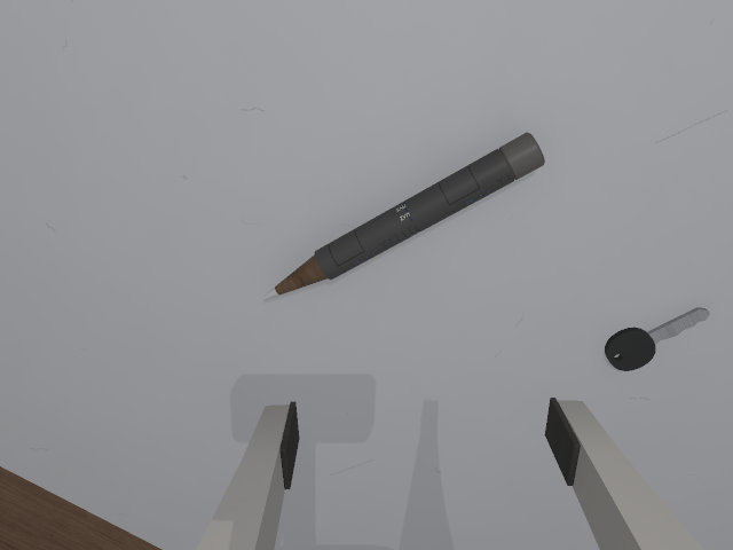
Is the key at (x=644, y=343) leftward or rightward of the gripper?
right
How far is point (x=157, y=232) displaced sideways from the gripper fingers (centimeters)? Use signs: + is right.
-11.3
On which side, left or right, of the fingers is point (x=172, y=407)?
left
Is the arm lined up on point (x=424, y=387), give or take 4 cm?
no
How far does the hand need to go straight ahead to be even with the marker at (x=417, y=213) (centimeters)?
11.8
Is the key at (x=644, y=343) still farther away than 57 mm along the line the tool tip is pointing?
yes
